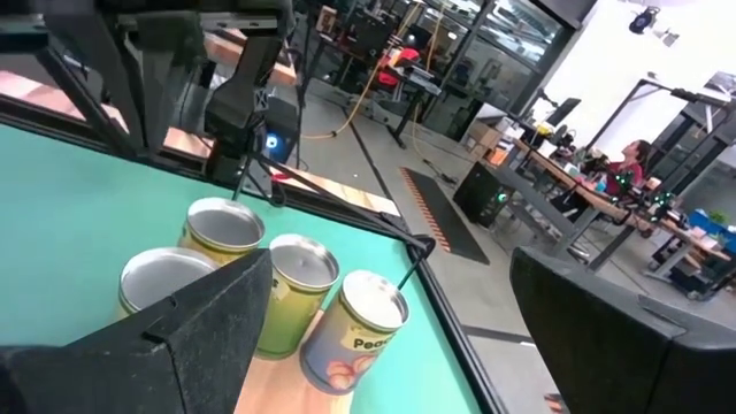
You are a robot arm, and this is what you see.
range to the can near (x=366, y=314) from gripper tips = 0.22 meters
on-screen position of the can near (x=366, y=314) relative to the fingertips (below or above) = below
